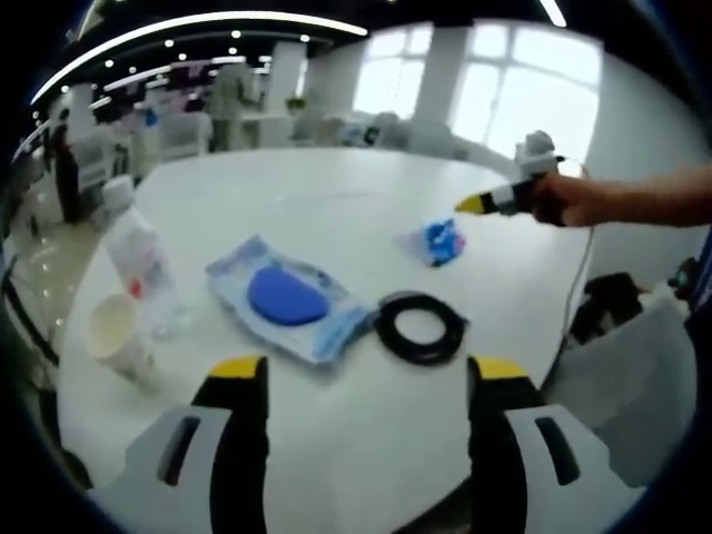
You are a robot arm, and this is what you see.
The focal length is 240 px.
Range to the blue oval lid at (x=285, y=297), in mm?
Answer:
261 millimetres.
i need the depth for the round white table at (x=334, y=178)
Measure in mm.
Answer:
672 millimetres.
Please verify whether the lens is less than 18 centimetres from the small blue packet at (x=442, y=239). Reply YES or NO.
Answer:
NO.
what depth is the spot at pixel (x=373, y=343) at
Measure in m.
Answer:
0.250 metres.
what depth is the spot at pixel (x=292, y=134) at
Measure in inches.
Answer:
97.0 inches.
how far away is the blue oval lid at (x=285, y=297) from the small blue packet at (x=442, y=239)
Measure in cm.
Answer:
27.6 centimetres.
